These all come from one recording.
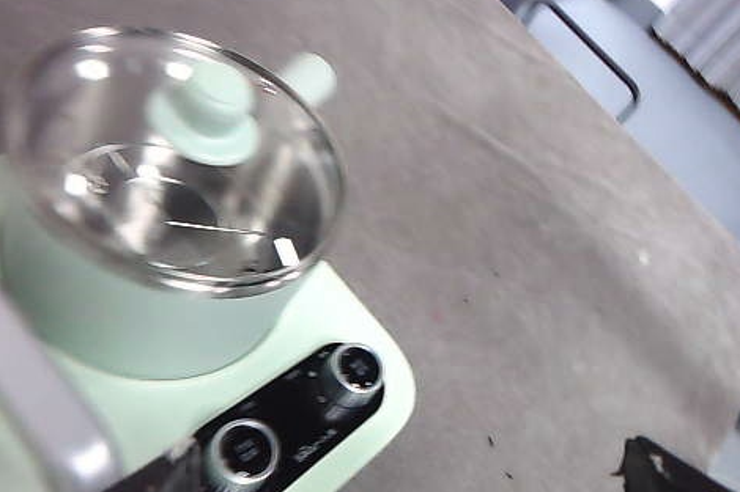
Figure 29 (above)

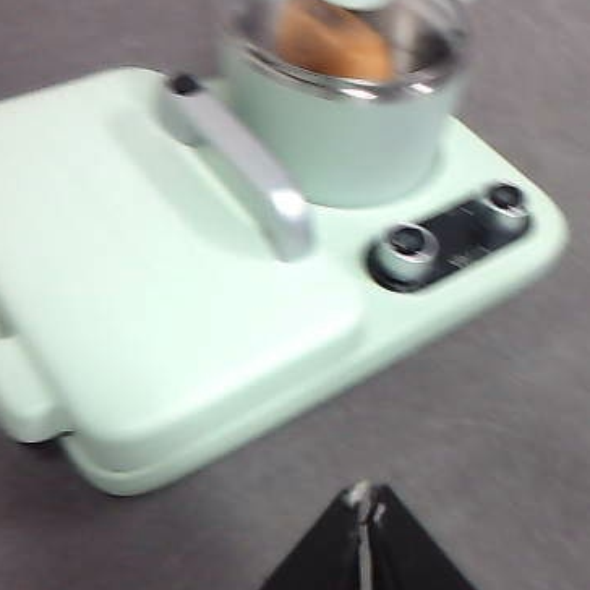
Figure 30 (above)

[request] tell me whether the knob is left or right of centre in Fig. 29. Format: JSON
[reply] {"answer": "left"}
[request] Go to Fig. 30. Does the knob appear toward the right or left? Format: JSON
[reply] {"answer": "right"}
